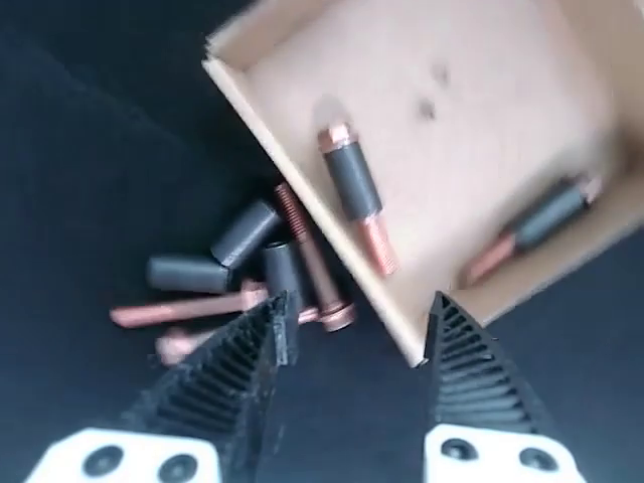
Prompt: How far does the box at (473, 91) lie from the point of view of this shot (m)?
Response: Its depth is about 0.23 m.

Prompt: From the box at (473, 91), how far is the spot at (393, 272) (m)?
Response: Somewhere around 0.10 m.

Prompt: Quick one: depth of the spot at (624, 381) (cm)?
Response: Around 25 cm.

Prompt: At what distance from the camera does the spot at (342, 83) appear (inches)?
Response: I'd estimate 9 in.

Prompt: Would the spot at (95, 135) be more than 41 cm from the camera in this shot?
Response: no

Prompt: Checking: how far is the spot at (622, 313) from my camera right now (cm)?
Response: Somewhere near 25 cm.

